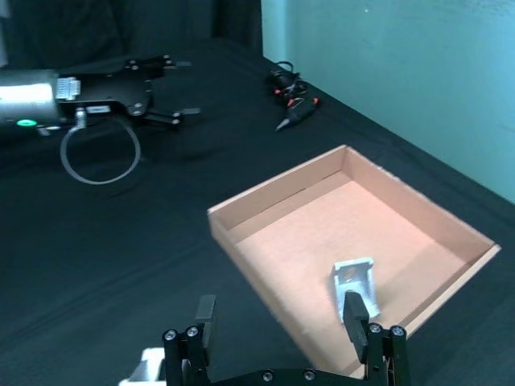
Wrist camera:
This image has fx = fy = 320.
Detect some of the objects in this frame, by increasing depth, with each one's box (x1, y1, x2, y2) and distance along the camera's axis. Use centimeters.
silver metal bracket: [330, 257, 380, 322]; 29.1 cm
cardboard box: [208, 146, 500, 376]; 35.4 cm
black soldering iron: [276, 97, 319, 132]; 51.2 cm

